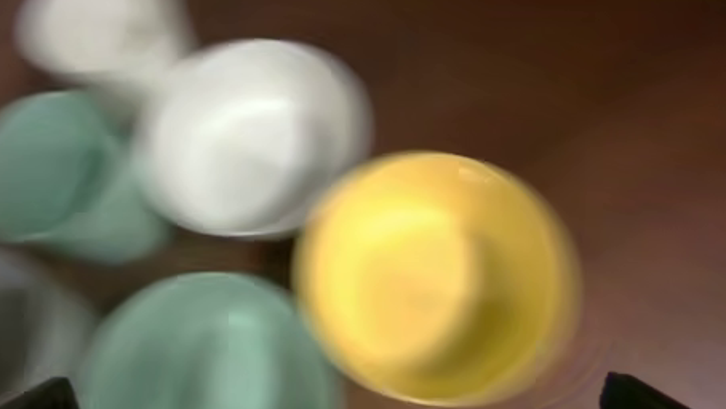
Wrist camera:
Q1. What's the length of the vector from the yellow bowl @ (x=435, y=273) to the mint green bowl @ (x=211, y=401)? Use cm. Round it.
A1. 14 cm

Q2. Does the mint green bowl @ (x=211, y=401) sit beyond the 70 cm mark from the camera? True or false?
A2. False

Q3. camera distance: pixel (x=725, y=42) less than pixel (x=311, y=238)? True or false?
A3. False

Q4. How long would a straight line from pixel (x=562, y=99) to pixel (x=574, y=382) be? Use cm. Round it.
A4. 17 cm

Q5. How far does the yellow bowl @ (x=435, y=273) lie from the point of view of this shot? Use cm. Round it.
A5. 29 cm

